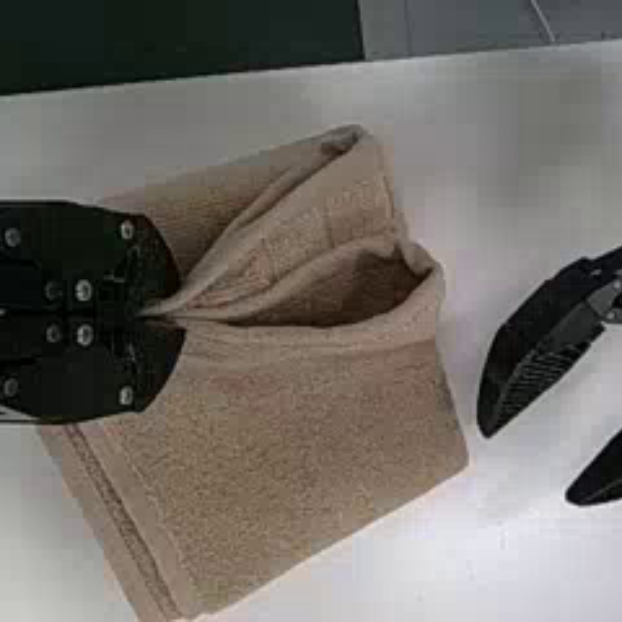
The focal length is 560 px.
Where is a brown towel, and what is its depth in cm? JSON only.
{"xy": [296, 434], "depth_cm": 27.4}
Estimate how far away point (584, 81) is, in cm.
35.9
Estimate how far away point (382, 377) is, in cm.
29.2
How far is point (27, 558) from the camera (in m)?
0.257
